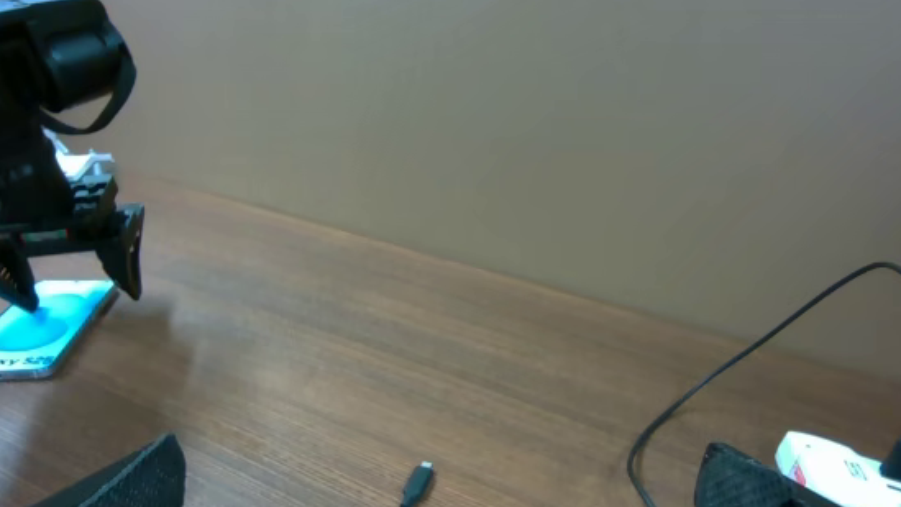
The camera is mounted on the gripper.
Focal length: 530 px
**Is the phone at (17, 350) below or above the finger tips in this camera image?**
Above.

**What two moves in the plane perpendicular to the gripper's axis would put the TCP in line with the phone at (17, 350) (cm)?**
Left 31.5 cm and down 14.2 cm.

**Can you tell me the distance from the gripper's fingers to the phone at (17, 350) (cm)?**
43.0 cm.

